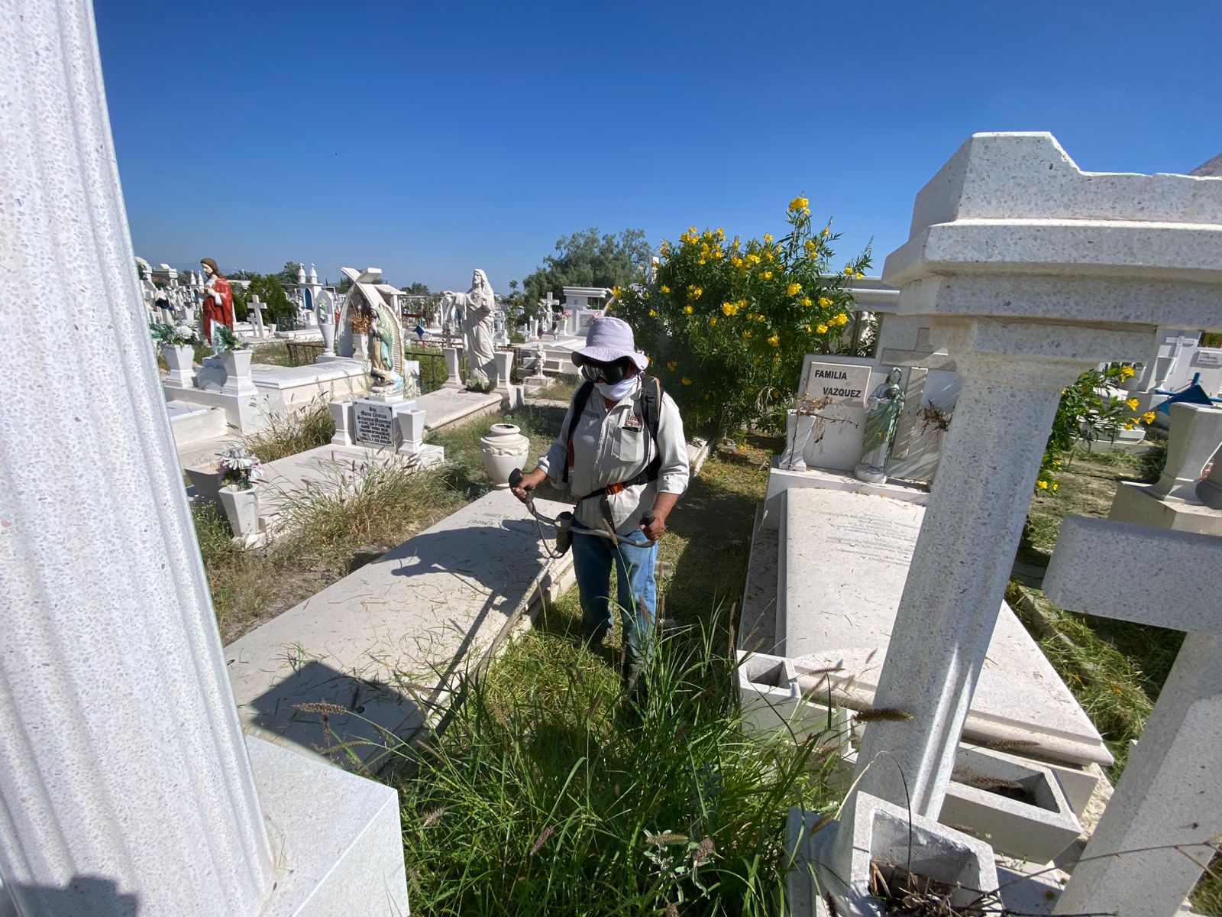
Tell me how far it is between the spot at pixel (102, 609) and the spot at pixel (68, 316). (in centimeters) 52.8 cm
Hey, which is nearer the camera, the spot at pixel (102, 609) or the marble column at (968, 542)? the spot at pixel (102, 609)
What distance is the spot at pixel (5, 665) from the camera at (centimeters)? 117.8 cm
Determine the distance from the spot at pixel (5, 665) to the marble column at (968, 542). (in centimeters) 200.3 cm
